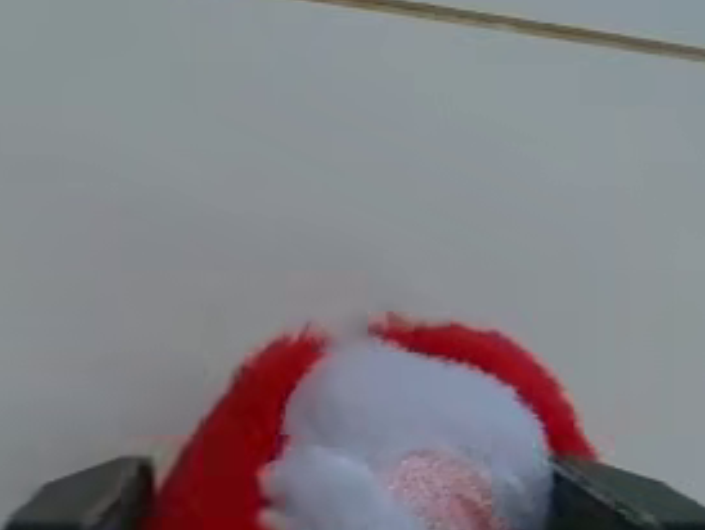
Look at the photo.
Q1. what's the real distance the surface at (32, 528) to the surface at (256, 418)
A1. 26 mm

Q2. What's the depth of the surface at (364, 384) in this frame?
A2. 94 mm

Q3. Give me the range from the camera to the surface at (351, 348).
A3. 99 mm

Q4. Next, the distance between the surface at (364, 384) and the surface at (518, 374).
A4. 21 mm

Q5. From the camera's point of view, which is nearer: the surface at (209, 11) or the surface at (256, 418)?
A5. the surface at (256, 418)

